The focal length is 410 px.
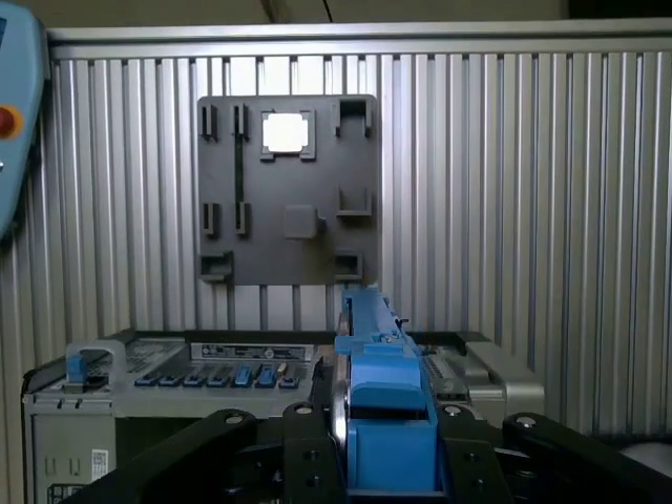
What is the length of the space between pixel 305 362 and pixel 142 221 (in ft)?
0.833

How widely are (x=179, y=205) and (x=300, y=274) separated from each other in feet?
0.544

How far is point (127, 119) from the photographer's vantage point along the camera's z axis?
483mm

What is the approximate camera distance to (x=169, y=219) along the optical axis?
0.485 metres

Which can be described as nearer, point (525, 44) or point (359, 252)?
point (359, 252)

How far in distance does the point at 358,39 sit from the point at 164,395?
427 mm

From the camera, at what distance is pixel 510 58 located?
47.2 cm

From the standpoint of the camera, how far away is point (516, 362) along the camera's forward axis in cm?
36.6

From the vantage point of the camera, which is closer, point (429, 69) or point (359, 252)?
point (359, 252)

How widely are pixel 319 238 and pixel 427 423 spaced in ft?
1.276

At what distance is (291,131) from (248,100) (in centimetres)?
6.5

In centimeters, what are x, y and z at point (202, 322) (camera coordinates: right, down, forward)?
(-16.2, 8.2, 49.0)

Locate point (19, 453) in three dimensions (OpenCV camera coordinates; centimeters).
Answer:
(-39.1, 24.4, 50.0)

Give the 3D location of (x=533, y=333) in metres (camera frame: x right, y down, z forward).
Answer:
(0.233, 0.094, 0.486)

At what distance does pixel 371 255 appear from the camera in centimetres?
47.9

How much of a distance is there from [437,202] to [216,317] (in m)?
0.294

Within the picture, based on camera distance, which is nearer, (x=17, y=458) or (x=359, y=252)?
(x=359, y=252)

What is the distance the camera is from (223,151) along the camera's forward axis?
472mm

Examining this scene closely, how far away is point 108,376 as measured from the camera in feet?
1.154

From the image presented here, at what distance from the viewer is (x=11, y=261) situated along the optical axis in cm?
48.9

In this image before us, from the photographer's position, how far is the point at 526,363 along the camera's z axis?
1.603 ft
